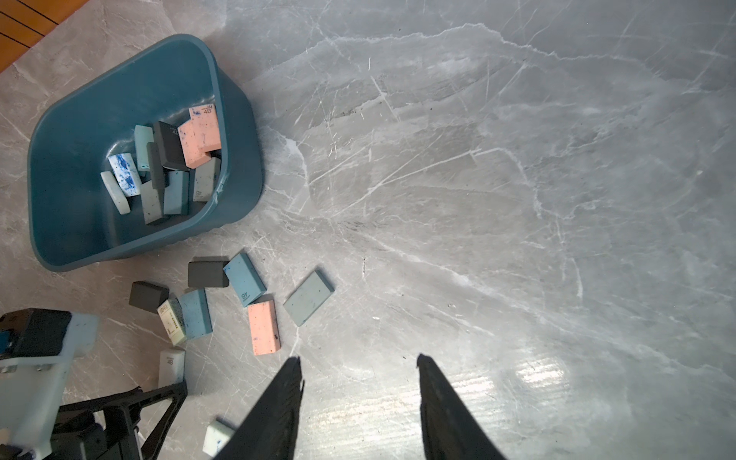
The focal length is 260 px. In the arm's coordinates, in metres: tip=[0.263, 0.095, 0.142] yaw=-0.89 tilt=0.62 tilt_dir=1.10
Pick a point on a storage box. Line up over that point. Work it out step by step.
Storage box: pixel (79, 99)
Where the gripper would land: (404, 303)
Gap right in the picture ~ -0.318 m
Gap up in the picture ~ 0.182 m
Picture right, in the arm's axes = (cos(yaw), sin(yaw)) = (cos(-0.89), sin(-0.89)) = (0.629, -0.777)
Picture up, in the arm's axes = (-sin(yaw), cos(yaw)) = (0.777, 0.629)
Move = gap right * picture right + gap up * picture up = -0.318 * (0.629, -0.777) + 0.182 * (0.777, 0.629) = (-0.059, 0.362) m
Goal = tip + move = (0.263, 0.095) + (-0.059, 0.362) = (0.204, 0.457) m
Distance to move = sqrt((-0.059)**2 + 0.362**2) = 0.367 m
Lined up already (within 0.02 m)? 0.367 >= 0.02, so no
